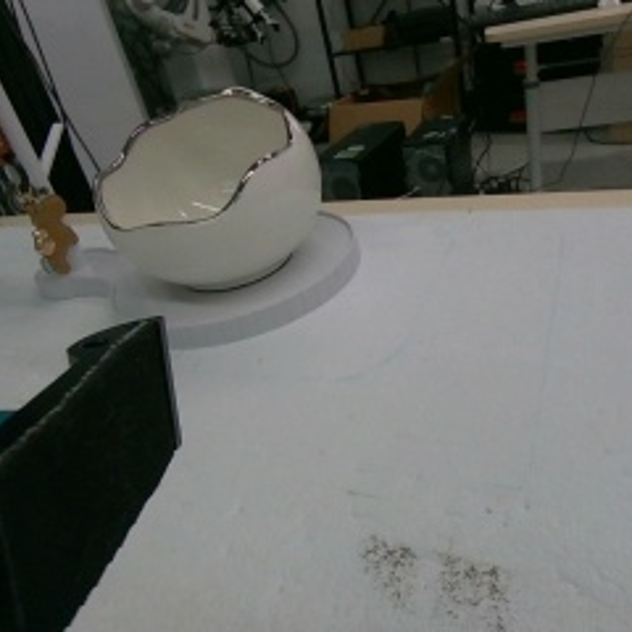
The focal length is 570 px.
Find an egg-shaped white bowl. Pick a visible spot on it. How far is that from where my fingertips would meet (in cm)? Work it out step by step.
Where the fingertips would meet: at (429, 359), depth ≈ 11.2 cm
Egg-shaped white bowl: at (209, 190), depth ≈ 39.5 cm
Ahead = object depth − fingertip depth = 39.5 − 11.2 = 28.3 cm
Right of the fingertips ≈ -12.9 cm
Down from the fingertips ≈ -9.6 cm
Straight-line distance = √(ahead² + right² + down²) = √(28.3² + (-12.9)² + (-9.6)²) = 32.5 cm
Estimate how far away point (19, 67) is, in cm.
119.5
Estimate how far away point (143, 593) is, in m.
0.20
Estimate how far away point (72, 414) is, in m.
0.07
